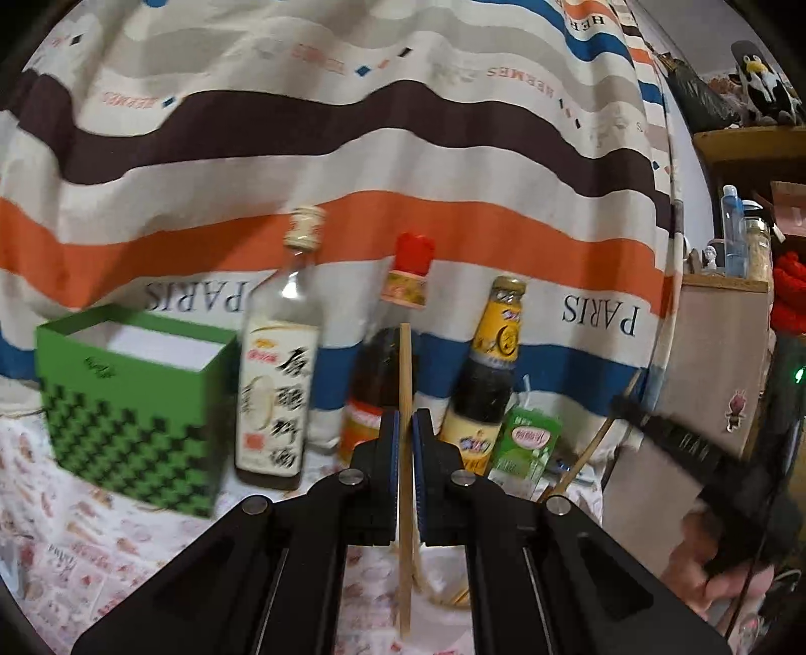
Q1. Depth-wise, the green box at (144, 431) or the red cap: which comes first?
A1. green box

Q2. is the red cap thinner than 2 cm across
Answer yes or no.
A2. no

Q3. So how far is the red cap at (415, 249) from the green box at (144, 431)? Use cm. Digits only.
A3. 26.7

